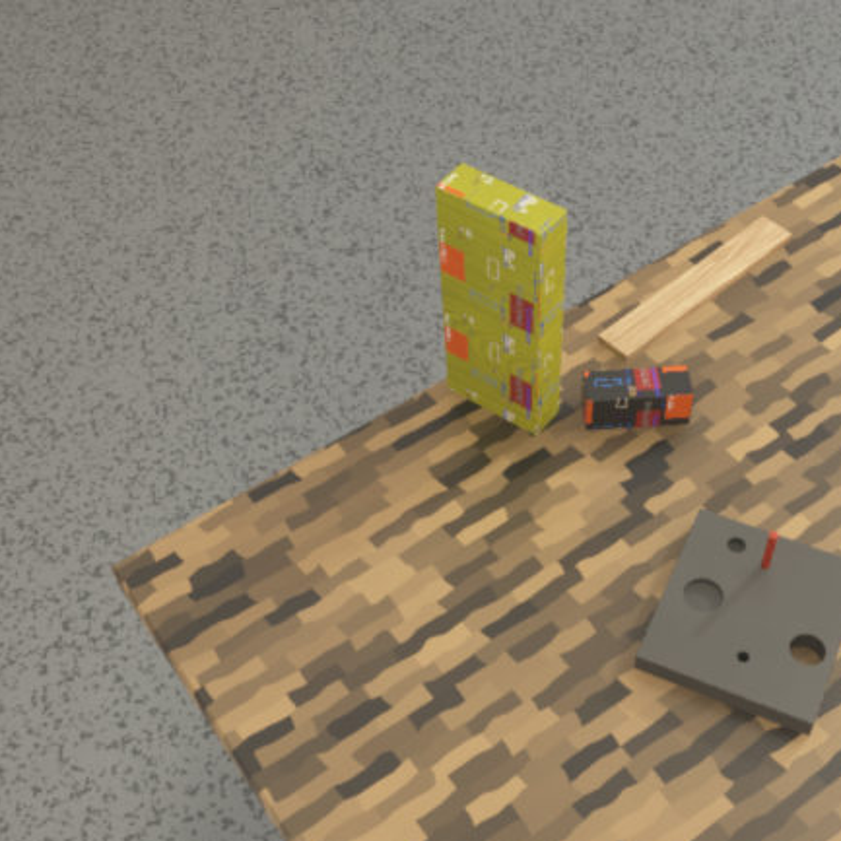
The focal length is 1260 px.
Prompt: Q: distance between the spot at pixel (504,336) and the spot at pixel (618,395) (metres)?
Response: 0.09

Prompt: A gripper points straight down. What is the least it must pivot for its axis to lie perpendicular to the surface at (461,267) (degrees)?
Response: 90

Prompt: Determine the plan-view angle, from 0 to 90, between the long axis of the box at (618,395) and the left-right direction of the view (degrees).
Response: 2

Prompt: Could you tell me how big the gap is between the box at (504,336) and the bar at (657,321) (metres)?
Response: 0.07

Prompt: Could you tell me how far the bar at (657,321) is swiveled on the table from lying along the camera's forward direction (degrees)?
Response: 53

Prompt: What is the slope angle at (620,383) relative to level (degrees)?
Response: 0

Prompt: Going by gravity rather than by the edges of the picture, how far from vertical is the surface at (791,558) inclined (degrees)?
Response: 90

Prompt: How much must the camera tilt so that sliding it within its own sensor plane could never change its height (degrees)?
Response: 40

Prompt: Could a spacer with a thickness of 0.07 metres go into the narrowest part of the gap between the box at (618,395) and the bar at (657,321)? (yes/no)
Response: No

